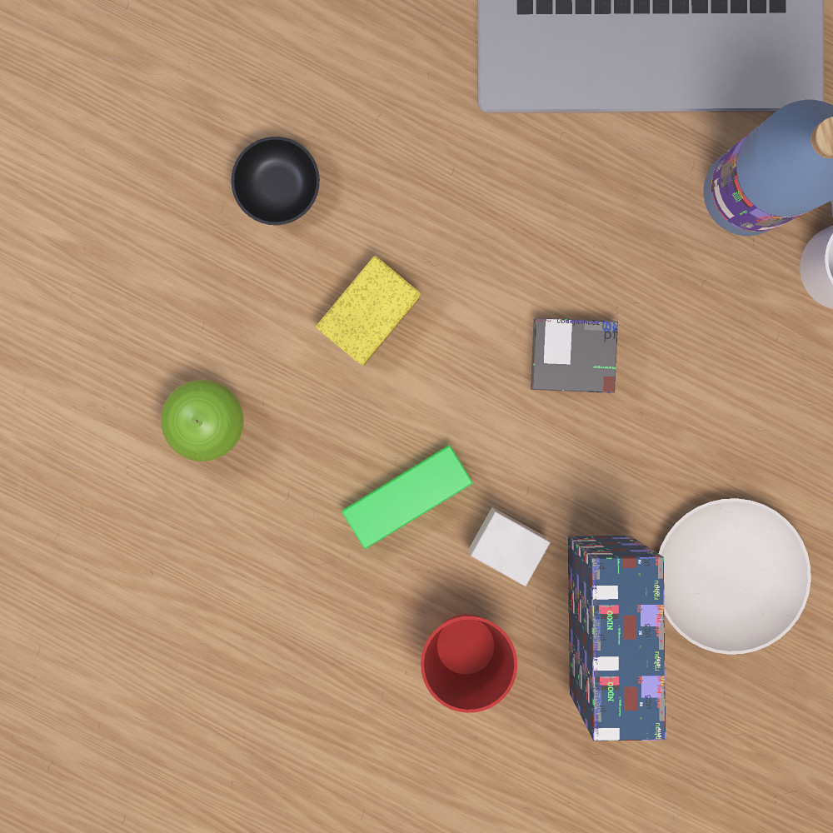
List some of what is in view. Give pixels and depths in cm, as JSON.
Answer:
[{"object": "sponge", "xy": [368, 311], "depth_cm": 144.0}]

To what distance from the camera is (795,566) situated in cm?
145.9

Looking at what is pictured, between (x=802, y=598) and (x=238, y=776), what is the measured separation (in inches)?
22.89

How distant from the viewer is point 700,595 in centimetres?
147.4

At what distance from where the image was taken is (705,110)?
1.46 metres

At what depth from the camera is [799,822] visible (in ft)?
4.86

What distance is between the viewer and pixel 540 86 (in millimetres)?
1461

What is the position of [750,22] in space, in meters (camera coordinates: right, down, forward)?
(0.326, -0.386, 1.460)

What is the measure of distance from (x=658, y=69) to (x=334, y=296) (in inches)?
15.25

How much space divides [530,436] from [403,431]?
12.5cm

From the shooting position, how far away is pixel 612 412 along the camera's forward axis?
58.12 inches

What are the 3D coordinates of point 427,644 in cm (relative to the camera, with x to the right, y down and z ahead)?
(1.0, 20.9, 137.1)

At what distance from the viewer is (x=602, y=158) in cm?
147.3

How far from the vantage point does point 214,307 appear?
4.842 ft

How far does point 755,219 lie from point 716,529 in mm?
311
